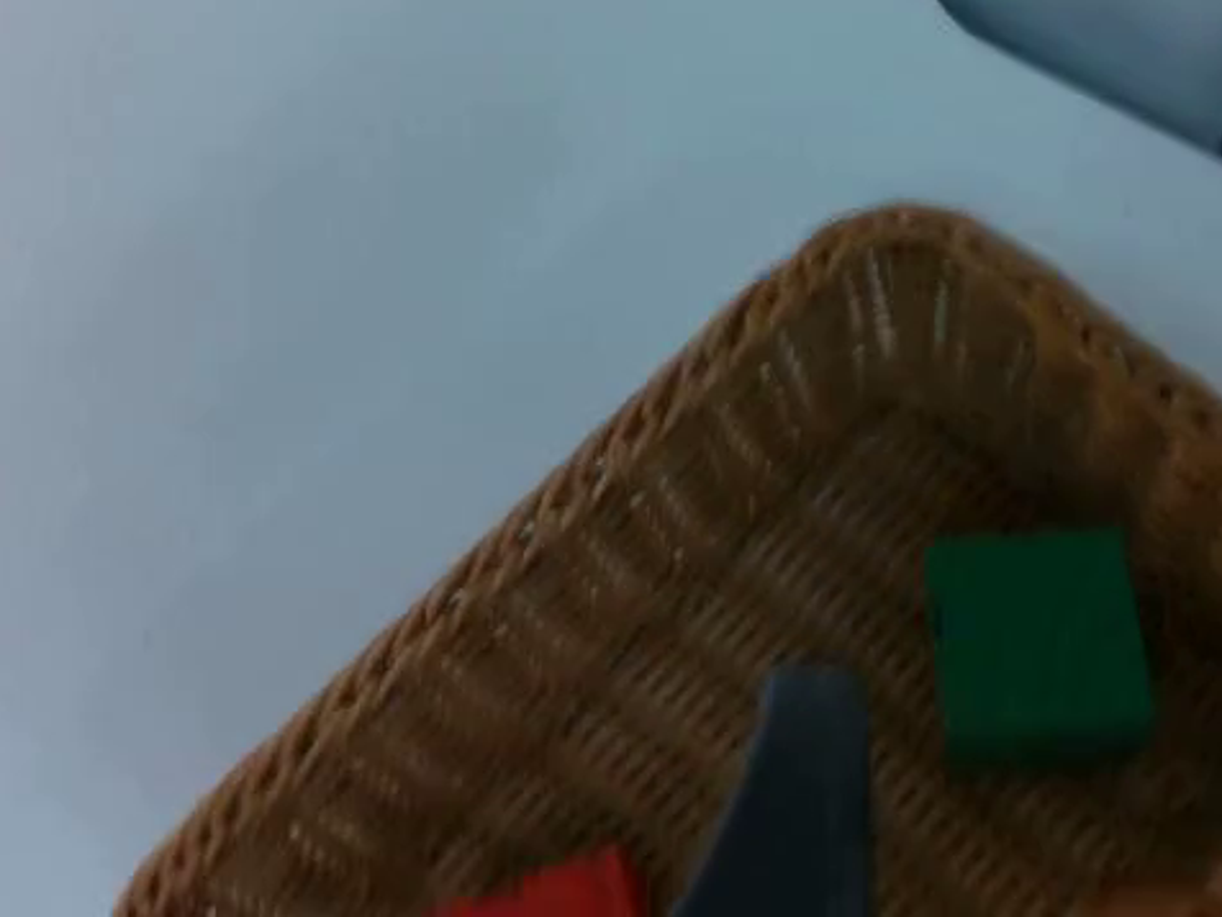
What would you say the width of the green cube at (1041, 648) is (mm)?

Looks like 47 millimetres.

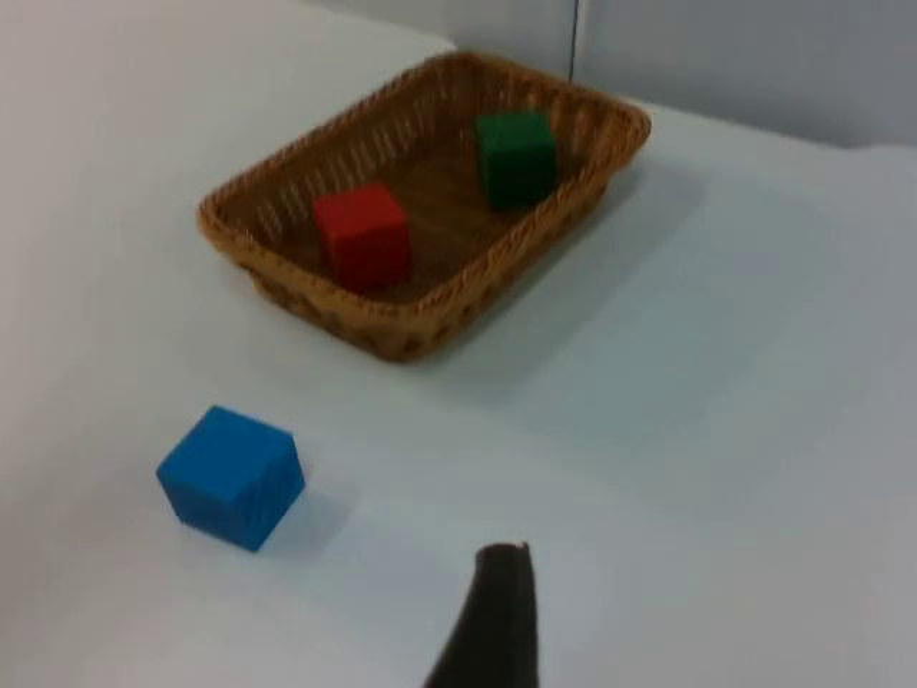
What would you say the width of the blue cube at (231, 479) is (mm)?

Looks like 65 millimetres.

